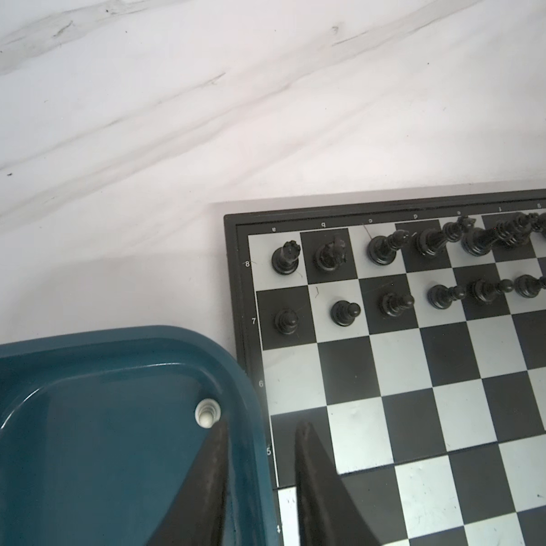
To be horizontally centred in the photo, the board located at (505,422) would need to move left.
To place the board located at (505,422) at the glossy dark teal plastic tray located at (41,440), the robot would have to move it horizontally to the left in the image.
